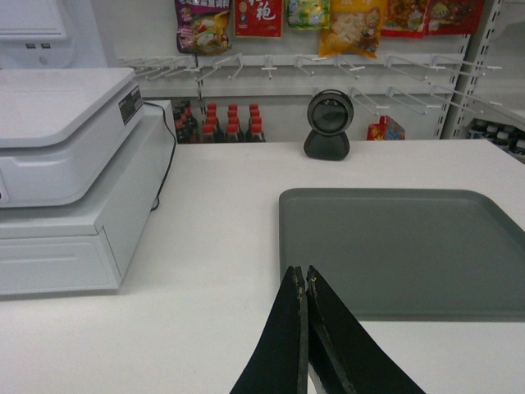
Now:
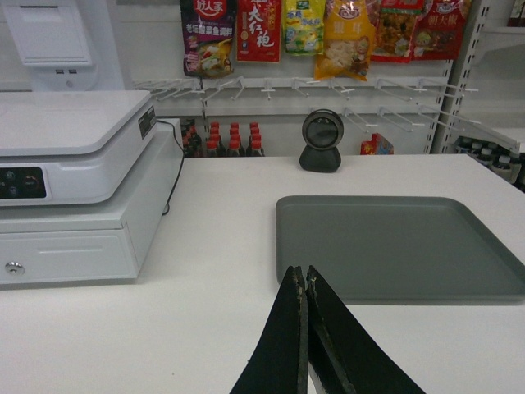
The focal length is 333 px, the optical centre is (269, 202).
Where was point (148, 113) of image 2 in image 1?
[132, 95]
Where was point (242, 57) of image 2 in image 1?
[240, 32]
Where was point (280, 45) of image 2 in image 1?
[283, 18]
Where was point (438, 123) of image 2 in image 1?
[451, 104]
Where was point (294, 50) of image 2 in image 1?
[297, 24]
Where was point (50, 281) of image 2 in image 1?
[17, 293]
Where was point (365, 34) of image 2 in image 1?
[376, 6]
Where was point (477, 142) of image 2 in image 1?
[492, 125]
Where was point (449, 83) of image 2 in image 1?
[466, 60]
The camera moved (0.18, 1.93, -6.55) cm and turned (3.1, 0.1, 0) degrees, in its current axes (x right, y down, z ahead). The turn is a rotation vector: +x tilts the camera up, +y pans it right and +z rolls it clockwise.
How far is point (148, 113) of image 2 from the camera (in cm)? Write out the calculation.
In image 1: (132, 95)
Lens distortion: small
With the camera's turn undone = (132, 95) rotated by (-3.1, -0.1, 0) degrees = (133, 114)
Disparity in x = 133 - 148 = -15 px
Pixels from centre = 133 - 269 = -136 px
Depth = (focal length * move right - pixels from centre * move ahead) / disparity = (333 * 0.18 - (-136) * (-6.55)) / (-15) = (59.94 - 890.8) / (-15) = -830.86 / (-15) = 55.4 cm
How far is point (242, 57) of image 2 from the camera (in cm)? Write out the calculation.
In image 1: (240, 32)
Lens distortion: small
With the camera's turn undone = (240, 32) rotated by (-3.1, -0.1, 0) degrees = (240, 54)
Disparity in y = 54 - 57 = -3 px, too small to triangulate
Depth: about 107.9 cm
